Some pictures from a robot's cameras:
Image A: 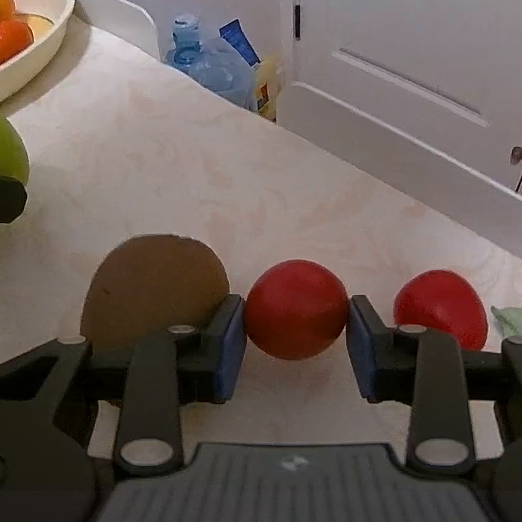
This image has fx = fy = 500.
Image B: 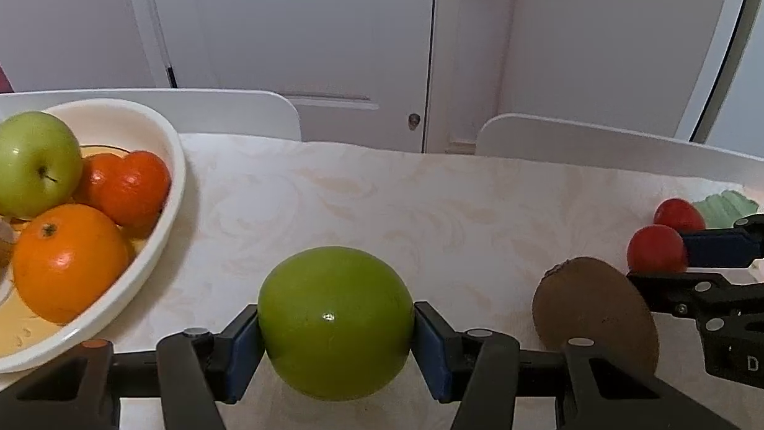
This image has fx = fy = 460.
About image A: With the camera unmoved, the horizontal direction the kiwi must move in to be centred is right.
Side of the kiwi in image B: right.
